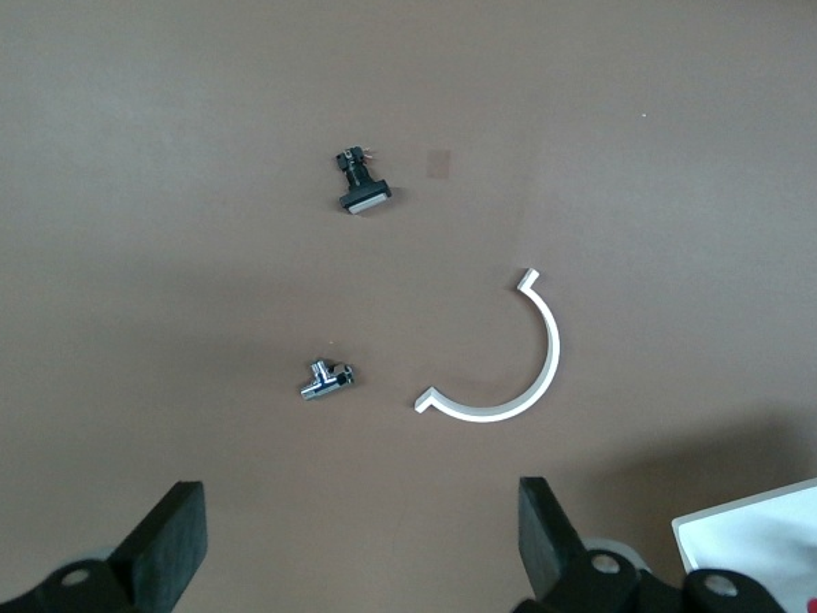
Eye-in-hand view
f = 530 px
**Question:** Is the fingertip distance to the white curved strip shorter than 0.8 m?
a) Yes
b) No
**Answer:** a

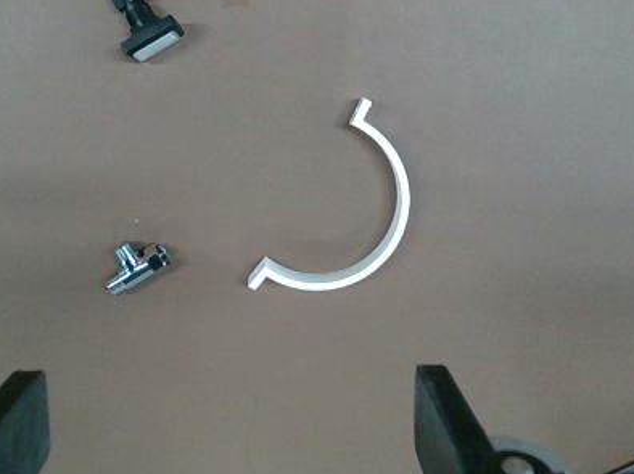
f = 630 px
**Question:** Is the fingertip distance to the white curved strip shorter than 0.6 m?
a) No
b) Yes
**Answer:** b

